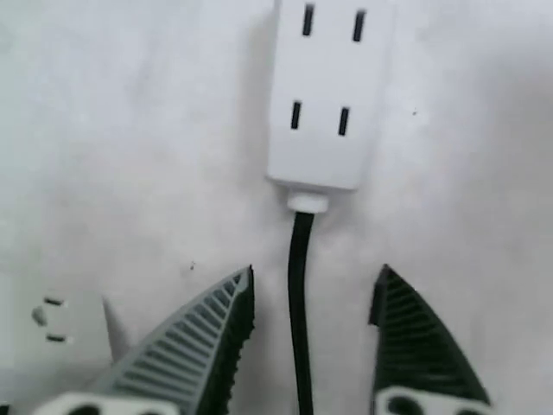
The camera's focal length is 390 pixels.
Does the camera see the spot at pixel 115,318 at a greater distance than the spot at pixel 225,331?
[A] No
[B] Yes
B
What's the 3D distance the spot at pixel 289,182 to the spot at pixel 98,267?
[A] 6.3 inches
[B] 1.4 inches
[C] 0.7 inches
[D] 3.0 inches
D
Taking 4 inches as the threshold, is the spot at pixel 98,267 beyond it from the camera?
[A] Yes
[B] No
A
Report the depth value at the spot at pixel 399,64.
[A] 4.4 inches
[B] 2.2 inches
A
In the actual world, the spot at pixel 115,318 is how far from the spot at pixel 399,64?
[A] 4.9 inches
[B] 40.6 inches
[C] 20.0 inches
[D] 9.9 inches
A
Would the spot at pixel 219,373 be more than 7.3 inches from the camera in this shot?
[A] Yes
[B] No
B
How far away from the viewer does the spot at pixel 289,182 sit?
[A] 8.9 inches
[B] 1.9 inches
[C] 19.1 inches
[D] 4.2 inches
D
